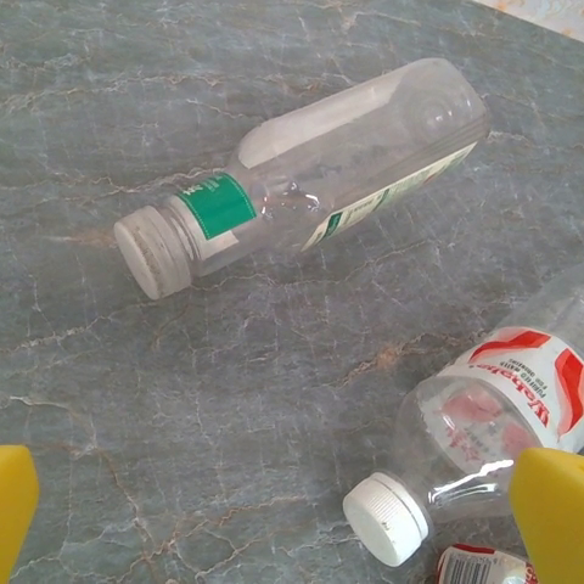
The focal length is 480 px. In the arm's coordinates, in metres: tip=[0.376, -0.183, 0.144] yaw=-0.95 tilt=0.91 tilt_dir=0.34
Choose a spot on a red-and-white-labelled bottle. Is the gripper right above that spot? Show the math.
Red-and-white-labelled bottle: pixel (528, 391)
Spot straight below the gripper: (179, 487)
Gap right in the picture: about 0.135 m
Gap up in the picture: about 0.035 m
Picture right, in the arm's axes = (cos(yaw), sin(yaw)) = (cos(-0.95), sin(-0.95)) = (0.582, -0.813)
Picture up, in the arm's axes = (-sin(yaw), cos(yaw)) = (0.813, 0.582)
Move = gap right * picture right + gap up * picture up = 0.135 * (0.582, -0.813) + 0.035 * (0.813, 0.582) = (0.107, -0.089) m
Goal = tip + move = (0.376, -0.183) + (0.107, -0.089) = (0.483, -0.272) m
Distance to move = sqrt(0.107^2 + (-0.089)^2) = 0.139 m
Lined up (within 0.02 m)? 0.139 >= 0.02, so no
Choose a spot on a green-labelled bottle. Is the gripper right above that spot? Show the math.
Green-labelled bottle: pixel (309, 184)
Spot straight below the gripper: (179, 487)
Gap right in the picture: about 0.043 m
Gap up in the picture: about 0.129 m
Picture right, in the arm's axes = (cos(yaw), sin(yaw)) = (cos(-0.95), sin(-0.95)) = (0.582, -0.813)
Picture up, in the arm's axes = (-sin(yaw), cos(yaw)) = (0.813, 0.582)
Move = gap right * picture right + gap up * picture up = 0.043 * (0.582, -0.813) + 0.129 * (0.813, 0.582) = (0.130, 0.040) m
Goal = tip + move = (0.376, -0.183) + (0.130, 0.040) = (0.506, -0.143) m
Distance to move = sqrt(0.130^2 + 0.040^2) = 0.136 m
Lined up (within 0.02 m)? 0.136 >= 0.02, so no
